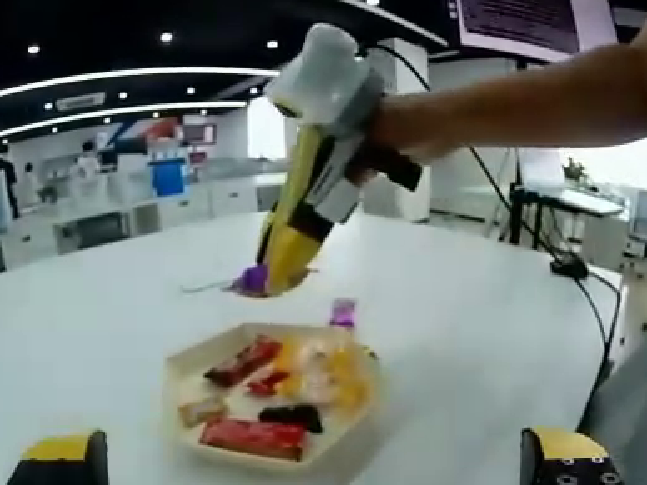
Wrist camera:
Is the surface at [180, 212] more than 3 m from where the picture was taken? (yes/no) No.
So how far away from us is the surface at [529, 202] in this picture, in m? I'd estimate 0.863 m.
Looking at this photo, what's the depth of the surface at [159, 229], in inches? It's about 93.4 in away.
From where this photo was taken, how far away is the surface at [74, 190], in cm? Approximately 192.7 cm.
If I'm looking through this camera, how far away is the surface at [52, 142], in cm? Roughly 498.7 cm from the viewpoint.
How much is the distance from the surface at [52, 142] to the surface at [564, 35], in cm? Close to 726.8 cm.
